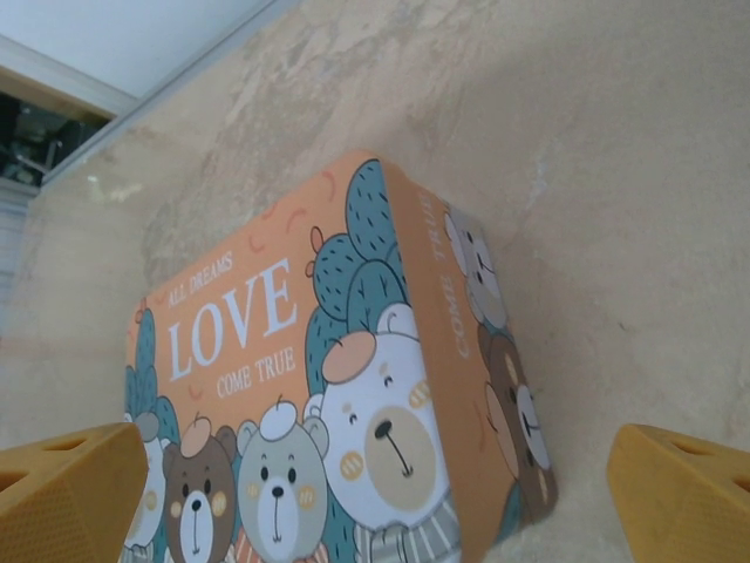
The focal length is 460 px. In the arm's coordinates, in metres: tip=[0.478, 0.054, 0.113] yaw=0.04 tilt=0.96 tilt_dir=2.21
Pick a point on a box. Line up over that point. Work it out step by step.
Box: pixel (329, 401)
Spot straight below the gripper: (446, 446)
Gap right in the image: about -0.036 m
Gap up in the image: about 0.011 m
Image right, in the arm's axes = (cos(yaw), sin(yaw)) = (cos(0.04), sin(0.04)) = (0.999, 0.040)
Image up, in the arm's axes = (-sin(yaw), cos(yaw)) = (-0.040, 0.999)
Move = gap right * image right + gap up * image up = -0.036 * (0.999, 0.040) + 0.011 * (-0.040, 0.999) = (-0.036, 0.010) m
Goal = tip + move = (0.478, 0.054) + (-0.036, 0.010) = (0.442, 0.064) m
Distance to move = sqrt((-0.036)^2 + 0.010^2) = 0.037 m
Lined up before moving (within 0.02 m)? 0.037 >= 0.02, so no
